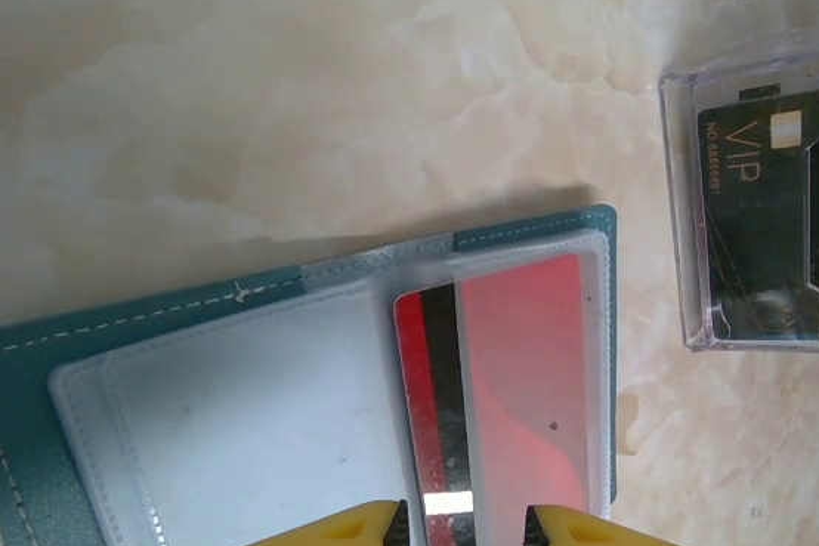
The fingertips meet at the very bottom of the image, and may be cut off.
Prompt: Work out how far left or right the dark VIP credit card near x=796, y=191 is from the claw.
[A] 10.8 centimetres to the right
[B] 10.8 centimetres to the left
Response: [A]

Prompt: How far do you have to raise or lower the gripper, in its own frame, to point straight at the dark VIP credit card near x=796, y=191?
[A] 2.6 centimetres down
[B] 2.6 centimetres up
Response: [B]

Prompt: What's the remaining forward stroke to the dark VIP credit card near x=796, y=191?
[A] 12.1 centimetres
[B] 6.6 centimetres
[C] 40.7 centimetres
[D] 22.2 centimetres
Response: [A]

